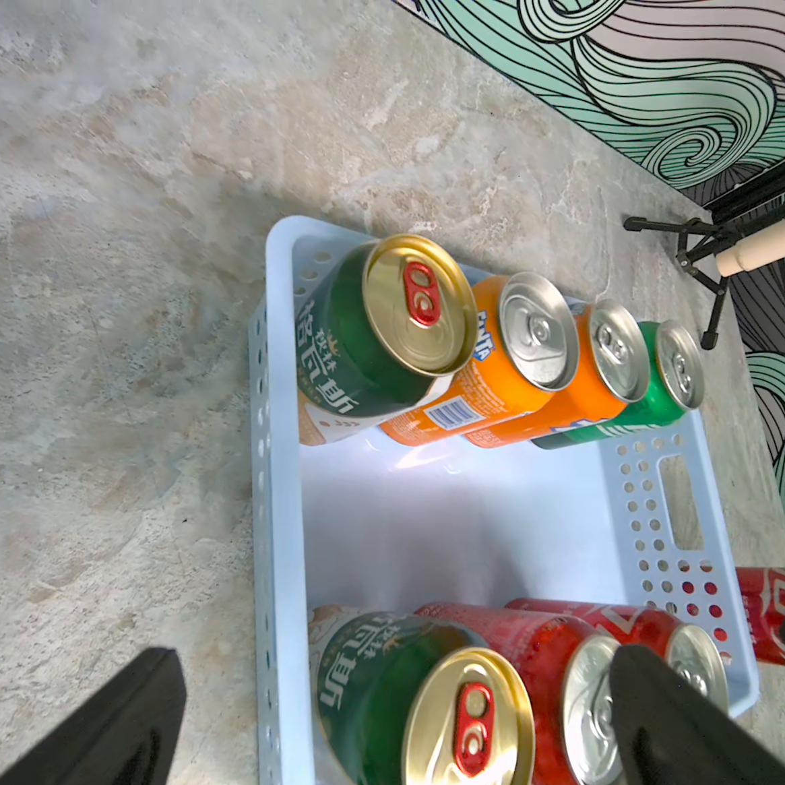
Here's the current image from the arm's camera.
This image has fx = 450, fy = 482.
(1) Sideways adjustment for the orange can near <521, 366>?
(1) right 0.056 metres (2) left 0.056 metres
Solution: (1)
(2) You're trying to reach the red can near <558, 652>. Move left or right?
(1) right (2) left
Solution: (1)
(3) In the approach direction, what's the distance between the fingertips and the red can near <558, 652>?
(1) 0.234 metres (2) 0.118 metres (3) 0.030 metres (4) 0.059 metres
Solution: (4)
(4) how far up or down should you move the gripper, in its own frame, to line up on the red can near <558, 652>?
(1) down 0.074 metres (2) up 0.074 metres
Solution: (1)
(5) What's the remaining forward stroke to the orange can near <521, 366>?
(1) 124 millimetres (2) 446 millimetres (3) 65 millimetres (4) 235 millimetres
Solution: (1)
